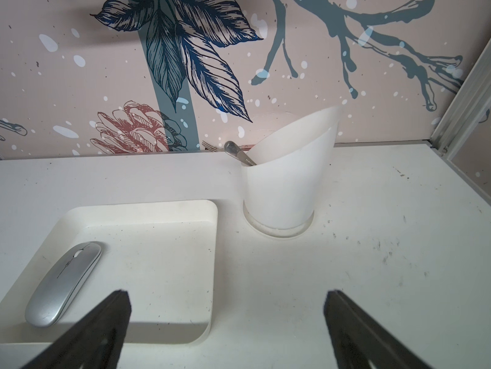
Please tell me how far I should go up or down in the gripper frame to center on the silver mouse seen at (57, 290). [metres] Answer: The gripper should go 0.157 metres down.
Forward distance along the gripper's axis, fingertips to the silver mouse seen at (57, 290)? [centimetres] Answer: 12.5 centimetres or so.
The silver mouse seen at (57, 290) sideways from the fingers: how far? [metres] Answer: Estimate: 0.227 metres to the left.
